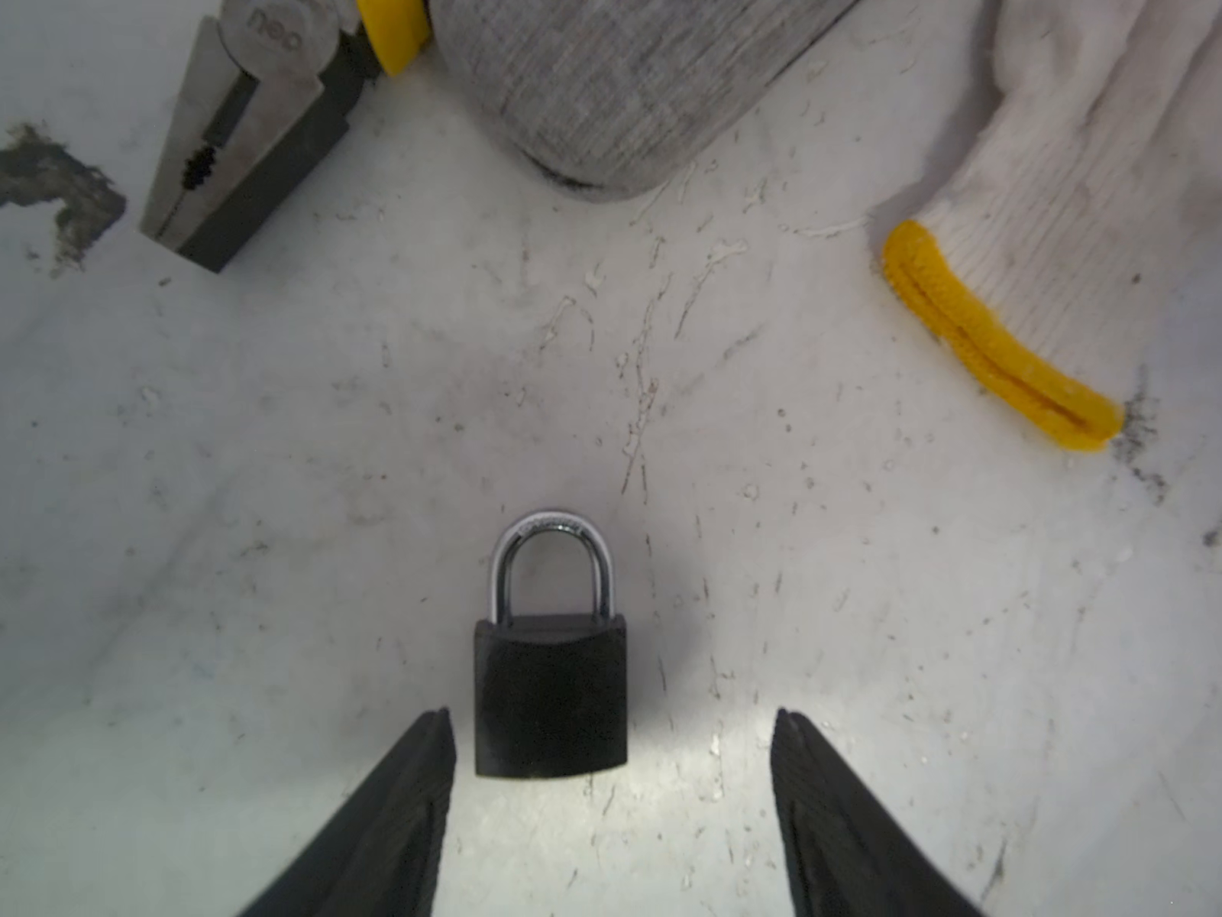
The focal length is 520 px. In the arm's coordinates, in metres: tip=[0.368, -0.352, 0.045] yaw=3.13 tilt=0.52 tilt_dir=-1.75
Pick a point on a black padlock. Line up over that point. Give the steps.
Black padlock: at (547, 660)
Going straight down, the gripper lands at: (608, 717)
Error right in the picture ≈ -0.012 m
Error up in the picture ≈ 0.012 m
Picture right, in the arm's axes = (cos(yaw), sin(yaw)) = (cos(3.13), sin(3.13)) = (-1.000, 0.012)
Picture up, in the arm's axes = (-sin(yaw), cos(yaw)) = (-0.012, -1.000)
Move = error right × picture right + error up × picture up = -0.012 × (-1.000, 0.012) + 0.012 × (-0.012, -1.000) = (0.012, -0.012) m
Goal = tip + move = (0.368, -0.352) + (0.012, -0.012) = (0.380, -0.364) m
Distance to move = √(0.012² + (-0.012)²) = 0.017 m
Lined up to begin with (within 0.02 m)? 0.017 < 0.02, so yes
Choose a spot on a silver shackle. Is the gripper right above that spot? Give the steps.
Silver shackle: at (551, 520)
Going straight down, the gripper lands at: (608, 717)
Error right in the picture ≈ -0.011 m
Error up in the picture ≈ 0.038 m
Picture right, in the arm's axes = (cos(yaw), sin(yaw)) = (cos(3.13), sin(3.13)) = (-1.000, 0.012)
Picture up, in the arm's axes = (-sin(yaw), cos(yaw)) = (-0.012, -1.000)
Move = error right × picture right + error up × picture up = -0.011 × (-1.000, 0.012) + 0.038 × (-0.012, -1.000) = (0.011, -0.038) m
Goal = tip + move = (0.368, -0.352) + (0.011, -0.038) = (0.379, -0.390) m
Distance to move = √(0.011² + (-0.038)²) = 0.040 m
Lined up (within 0.02 m)? 0.040 ≥ 0.02, so no
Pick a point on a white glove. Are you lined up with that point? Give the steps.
White glove: at (1162, 100)
Going straight down, the gripper lands at: (608, 717)
Error right in the picture ≈ 0.126 m
Error up in the picture ≈ 0.124 m
Picture right, in the arm's axes = (cos(yaw), sin(yaw)) = (cos(3.13), sin(3.13)) = (-1.000, 0.012)
Picture up, in the arm's axes = (-sin(yaw), cos(yaw)) = (-0.012, -1.000)
Move = error right × picture right + error up × picture up = 0.126 × (-1.000, 0.012) + 0.124 × (-0.012, -1.000) = (-0.127, -0.122) m
Goal = tip + move = (0.368, -0.352) + (-0.127, -0.122) = (0.241, -0.474) m
Distance to move = √((-0.127)² + (-0.122)²) = 0.176 m
Lined up (within 0.02 m)? 0.176 ≥ 0.02, so no
